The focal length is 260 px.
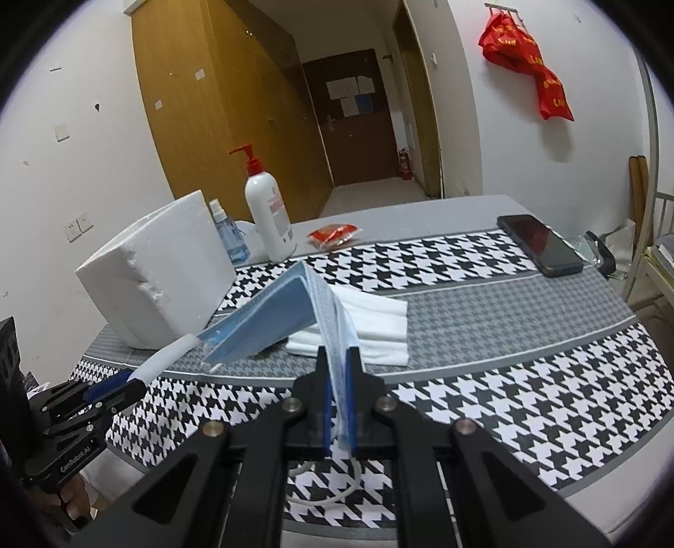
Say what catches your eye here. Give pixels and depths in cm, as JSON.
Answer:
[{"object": "bench", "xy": [485, 321], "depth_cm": 21.9}, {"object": "folded white towels", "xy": [371, 333], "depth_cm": 23.1}, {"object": "white pump bottle", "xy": [270, 211], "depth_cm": 37.3}, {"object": "pale blue pleated face mask", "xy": [295, 321], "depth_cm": 15.0}, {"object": "black phone", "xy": [539, 245], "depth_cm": 26.9}]

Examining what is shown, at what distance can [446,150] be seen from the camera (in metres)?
1.551

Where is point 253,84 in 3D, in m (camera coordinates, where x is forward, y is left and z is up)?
(1.380, 0.610, 1.472)

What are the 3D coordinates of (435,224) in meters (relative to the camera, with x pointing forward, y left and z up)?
(0.404, -0.164, 0.105)

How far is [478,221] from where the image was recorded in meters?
0.382

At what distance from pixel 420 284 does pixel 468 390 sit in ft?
0.476

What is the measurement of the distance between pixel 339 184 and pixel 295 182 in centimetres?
172.4

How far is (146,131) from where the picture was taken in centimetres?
108.4

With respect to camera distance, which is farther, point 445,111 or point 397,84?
point 397,84

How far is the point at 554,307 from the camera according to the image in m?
0.201

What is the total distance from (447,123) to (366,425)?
1.833 metres

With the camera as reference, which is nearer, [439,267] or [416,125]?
[439,267]

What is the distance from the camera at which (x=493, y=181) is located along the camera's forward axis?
1.059m

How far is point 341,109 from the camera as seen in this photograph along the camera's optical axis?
3009 mm

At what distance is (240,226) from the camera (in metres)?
1.422

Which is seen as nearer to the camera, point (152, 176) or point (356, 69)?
point (152, 176)

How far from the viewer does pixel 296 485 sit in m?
0.140

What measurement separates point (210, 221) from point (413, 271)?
300 mm
